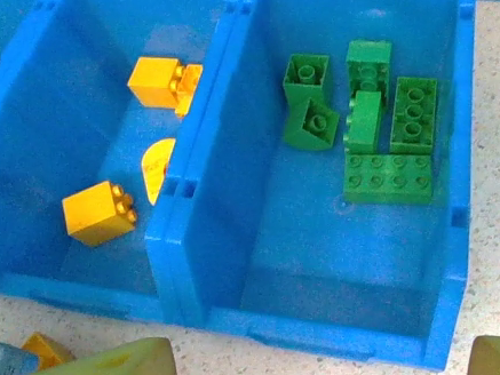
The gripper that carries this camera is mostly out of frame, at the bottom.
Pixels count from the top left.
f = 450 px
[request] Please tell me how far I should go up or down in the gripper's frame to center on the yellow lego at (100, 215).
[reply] Move the gripper 9.0 centimeters down.
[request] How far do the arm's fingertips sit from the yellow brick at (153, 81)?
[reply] It's 34.8 centimeters.
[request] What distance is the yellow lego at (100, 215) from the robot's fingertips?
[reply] roughly 29.1 centimeters
